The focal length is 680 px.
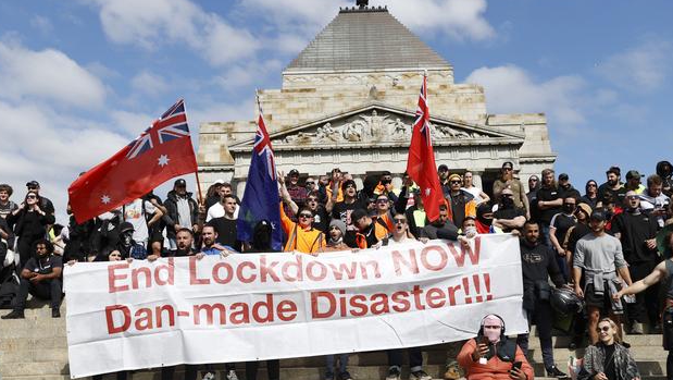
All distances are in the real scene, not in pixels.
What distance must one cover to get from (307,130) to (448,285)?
2716cm

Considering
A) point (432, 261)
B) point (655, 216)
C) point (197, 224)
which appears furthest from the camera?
point (197, 224)

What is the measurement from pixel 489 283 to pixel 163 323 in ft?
12.8

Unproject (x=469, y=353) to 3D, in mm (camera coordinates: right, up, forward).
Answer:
(1248, -1535, 6387)

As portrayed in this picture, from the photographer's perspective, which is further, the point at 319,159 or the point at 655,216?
the point at 319,159

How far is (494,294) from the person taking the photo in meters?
8.21

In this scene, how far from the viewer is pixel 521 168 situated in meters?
37.3

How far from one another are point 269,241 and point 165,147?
2096 mm

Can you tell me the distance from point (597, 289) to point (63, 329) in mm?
7179

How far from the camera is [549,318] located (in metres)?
8.18

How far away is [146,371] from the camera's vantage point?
847 centimetres

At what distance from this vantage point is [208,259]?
8154mm

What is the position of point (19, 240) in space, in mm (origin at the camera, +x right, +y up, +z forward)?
(-5306, -836, 11359)

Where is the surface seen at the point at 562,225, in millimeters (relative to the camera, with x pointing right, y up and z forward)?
(3467, -550, 10399)

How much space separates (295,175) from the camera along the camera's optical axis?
12.2 metres

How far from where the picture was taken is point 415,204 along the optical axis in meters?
10.8

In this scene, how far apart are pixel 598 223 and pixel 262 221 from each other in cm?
418

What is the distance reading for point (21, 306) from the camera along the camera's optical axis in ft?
33.1

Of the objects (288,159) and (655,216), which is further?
(288,159)

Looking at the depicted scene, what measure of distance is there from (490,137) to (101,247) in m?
26.7

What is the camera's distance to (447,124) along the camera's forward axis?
34635 mm

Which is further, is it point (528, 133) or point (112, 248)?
point (528, 133)

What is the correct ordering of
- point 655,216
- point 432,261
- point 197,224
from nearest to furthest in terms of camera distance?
point 432,261 < point 655,216 < point 197,224
